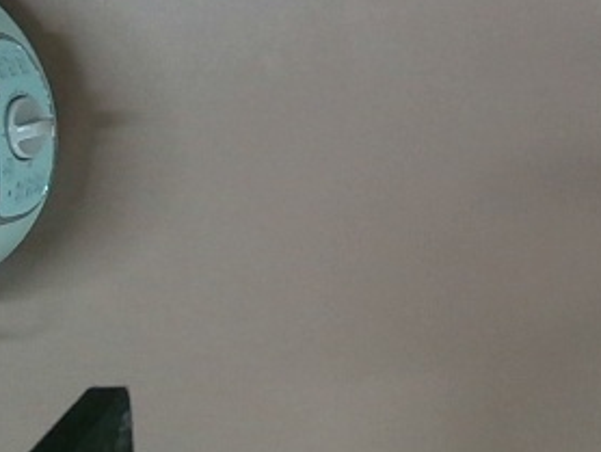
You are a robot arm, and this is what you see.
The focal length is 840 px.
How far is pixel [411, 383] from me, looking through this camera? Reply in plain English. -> The camera sees pixel [411, 383] at a depth of 664 millimeters.
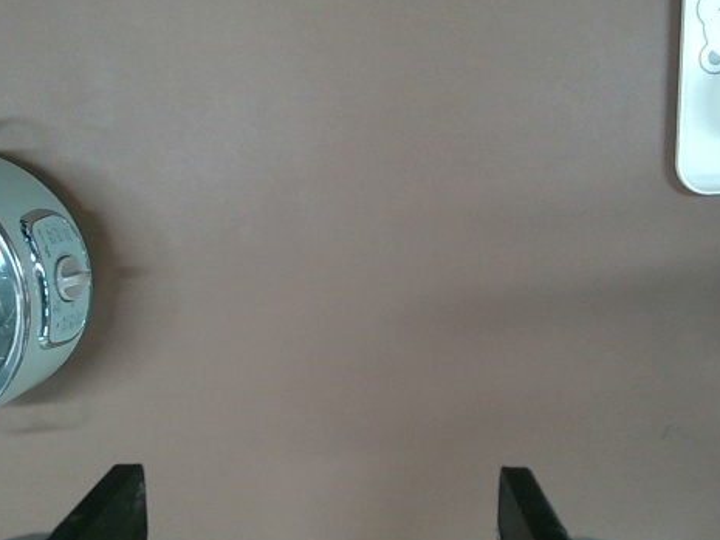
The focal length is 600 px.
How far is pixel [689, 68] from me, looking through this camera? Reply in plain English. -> The camera sees pixel [689, 68] at a depth of 581 millimeters.
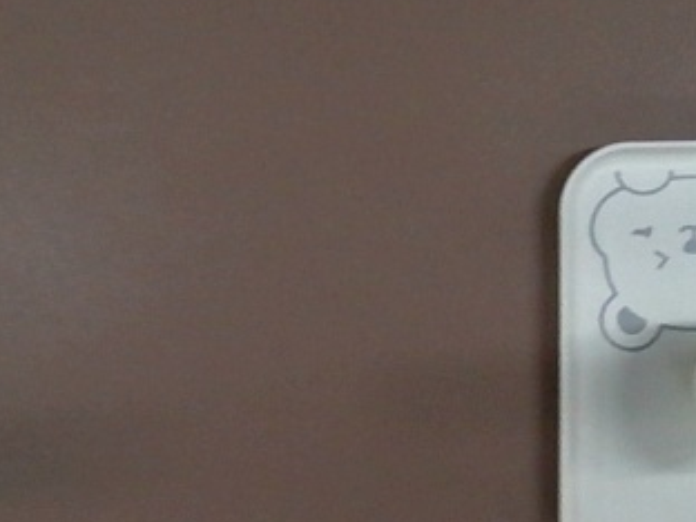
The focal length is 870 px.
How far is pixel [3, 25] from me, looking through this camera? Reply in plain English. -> The camera sees pixel [3, 25] at a depth of 437 millimeters.
